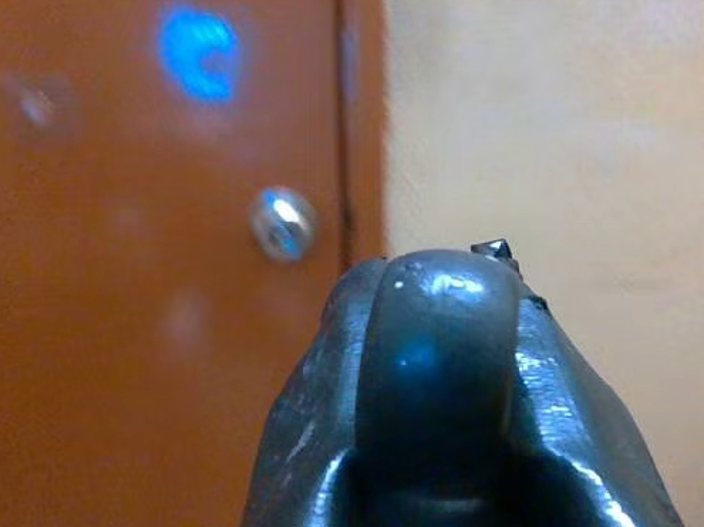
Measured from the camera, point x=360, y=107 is 50 cm away.
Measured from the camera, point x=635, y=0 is 47 cm away.
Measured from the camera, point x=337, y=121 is 50 cm away.
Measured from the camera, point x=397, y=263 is 7 cm away.
